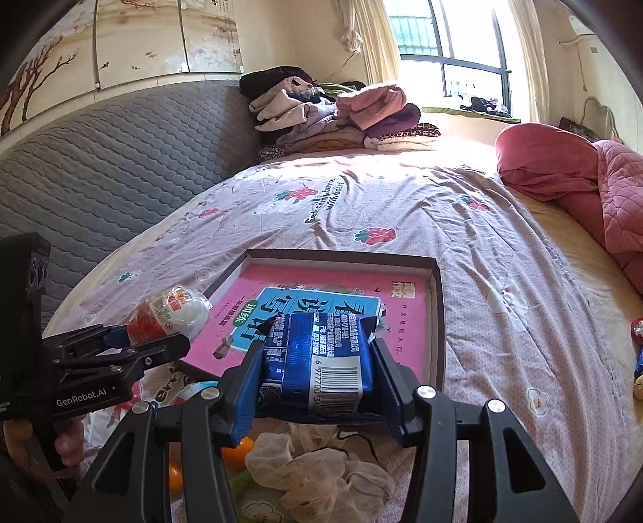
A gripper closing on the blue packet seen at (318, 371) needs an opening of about 1.8 in.
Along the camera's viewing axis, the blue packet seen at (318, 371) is 3.8 in out.
